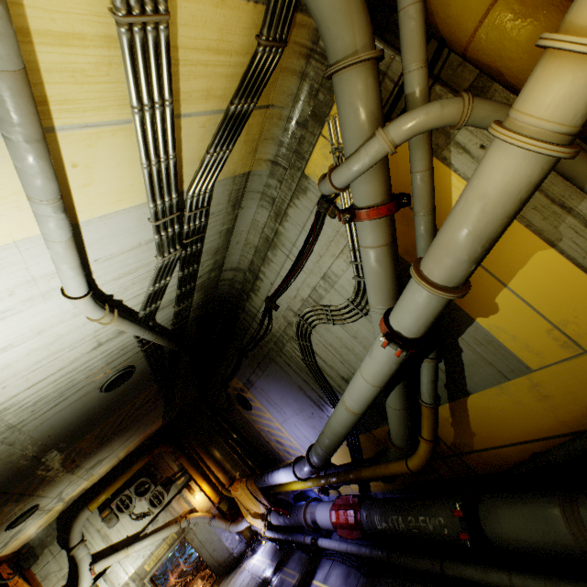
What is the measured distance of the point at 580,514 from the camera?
3.52 m

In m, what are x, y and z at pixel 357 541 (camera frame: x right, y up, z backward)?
(1.69, -6.57, -7.77)

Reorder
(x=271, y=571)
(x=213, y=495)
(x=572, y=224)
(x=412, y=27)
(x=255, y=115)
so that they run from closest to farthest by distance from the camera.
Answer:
(x=412, y=27) → (x=572, y=224) → (x=255, y=115) → (x=271, y=571) → (x=213, y=495)

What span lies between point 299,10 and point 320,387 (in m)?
6.99

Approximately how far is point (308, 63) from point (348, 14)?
1.20 m

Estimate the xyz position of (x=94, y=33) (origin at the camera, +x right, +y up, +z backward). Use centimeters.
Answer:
(-148, 193, -218)

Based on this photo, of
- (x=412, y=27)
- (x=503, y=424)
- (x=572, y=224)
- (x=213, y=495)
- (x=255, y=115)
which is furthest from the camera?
(x=213, y=495)

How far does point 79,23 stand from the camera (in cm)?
208

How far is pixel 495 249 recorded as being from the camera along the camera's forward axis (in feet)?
12.0

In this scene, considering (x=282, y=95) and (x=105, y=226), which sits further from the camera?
(x=282, y=95)

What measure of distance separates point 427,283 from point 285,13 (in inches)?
128

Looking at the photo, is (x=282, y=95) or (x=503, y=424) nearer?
(x=282, y=95)

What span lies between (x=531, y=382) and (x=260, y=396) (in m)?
7.92

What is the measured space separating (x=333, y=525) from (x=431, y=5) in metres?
10.7

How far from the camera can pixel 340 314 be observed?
576cm

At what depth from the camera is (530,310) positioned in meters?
3.76

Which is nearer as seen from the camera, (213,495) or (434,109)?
(434,109)

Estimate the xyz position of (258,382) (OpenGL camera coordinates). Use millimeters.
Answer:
(-1172, -2938, -9742)

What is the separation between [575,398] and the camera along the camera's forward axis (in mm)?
3938

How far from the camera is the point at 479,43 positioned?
9.04 ft

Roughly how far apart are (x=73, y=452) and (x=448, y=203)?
11.1 metres

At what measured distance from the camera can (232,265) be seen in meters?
7.05

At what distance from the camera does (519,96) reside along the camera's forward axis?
2158mm
